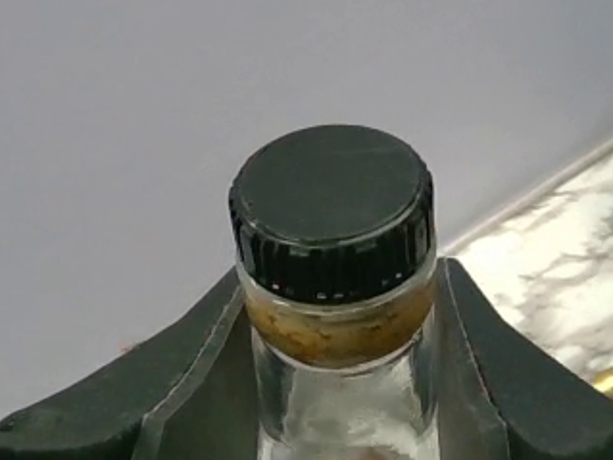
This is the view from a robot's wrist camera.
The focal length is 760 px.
Prompt: which of pixel (210, 310) and pixel (283, 114) does the camera see from farther away
Tell me briefly.
Response: Pixel (283, 114) is deeper.

Prompt: What's the camera's distance to pixel (367, 54)? In centimeters, please. Tell me briefly.
Response: Maybe 70.0 cm.

Prompt: Is pixel (221, 162) nearer than 30 cm to the camera or not? Answer yes or no.
Response: No

